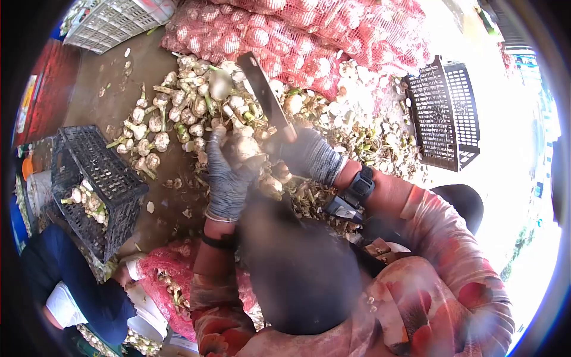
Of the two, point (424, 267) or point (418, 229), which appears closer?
point (424, 267)

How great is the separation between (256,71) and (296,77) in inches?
9.27

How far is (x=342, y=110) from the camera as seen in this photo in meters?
0.502

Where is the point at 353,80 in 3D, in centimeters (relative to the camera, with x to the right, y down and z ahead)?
(19.8, -30.0, 45.2)

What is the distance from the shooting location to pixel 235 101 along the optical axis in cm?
40.9

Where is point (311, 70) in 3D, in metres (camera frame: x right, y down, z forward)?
(0.062, -0.278, 0.392)

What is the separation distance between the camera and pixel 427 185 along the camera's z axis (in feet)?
2.256

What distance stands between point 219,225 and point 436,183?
958mm

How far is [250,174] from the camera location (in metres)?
0.287

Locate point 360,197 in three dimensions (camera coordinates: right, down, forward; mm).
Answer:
(117, 25, 274)

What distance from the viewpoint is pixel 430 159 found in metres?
0.574

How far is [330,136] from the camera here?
53.1 centimetres

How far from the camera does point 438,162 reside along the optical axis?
533 mm

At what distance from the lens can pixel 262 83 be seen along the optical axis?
0.241 metres

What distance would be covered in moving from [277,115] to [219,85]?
0.263 metres

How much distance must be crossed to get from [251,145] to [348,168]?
6.23 inches

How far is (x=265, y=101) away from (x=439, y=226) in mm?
337

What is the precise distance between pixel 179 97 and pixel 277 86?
29.1 centimetres

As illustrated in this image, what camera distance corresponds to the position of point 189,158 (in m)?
0.516
